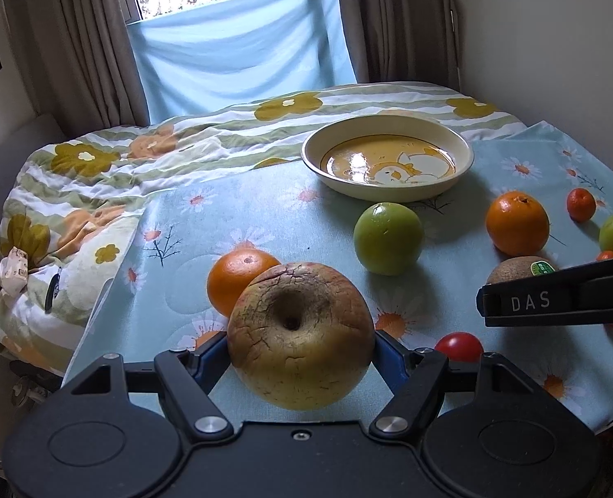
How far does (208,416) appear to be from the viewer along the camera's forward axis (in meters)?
0.062

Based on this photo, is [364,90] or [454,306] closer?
[454,306]

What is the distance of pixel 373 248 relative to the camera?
0.211m

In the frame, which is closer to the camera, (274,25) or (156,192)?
(156,192)

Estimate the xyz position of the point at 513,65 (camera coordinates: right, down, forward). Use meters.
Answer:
(0.817, -0.745, 0.841)

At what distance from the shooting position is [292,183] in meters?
0.356

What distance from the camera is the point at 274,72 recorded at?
4.633 ft

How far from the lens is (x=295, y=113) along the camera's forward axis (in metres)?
1.033

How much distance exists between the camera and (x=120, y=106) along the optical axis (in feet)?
4.146

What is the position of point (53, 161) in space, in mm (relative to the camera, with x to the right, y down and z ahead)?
(-981, -360, 855)

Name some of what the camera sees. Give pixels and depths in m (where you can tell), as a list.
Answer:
- window (241, 7)
- pale blue cloth (241, 59): 1.344 m

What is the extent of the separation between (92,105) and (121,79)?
0.198 metres

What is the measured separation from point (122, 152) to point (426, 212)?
127.7 cm

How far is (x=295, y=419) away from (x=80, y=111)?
5.725ft

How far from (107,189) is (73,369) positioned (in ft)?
3.117

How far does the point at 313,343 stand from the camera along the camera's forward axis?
0.114 metres

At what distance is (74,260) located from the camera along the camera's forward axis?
24.28 inches

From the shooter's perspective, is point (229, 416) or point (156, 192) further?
point (156, 192)
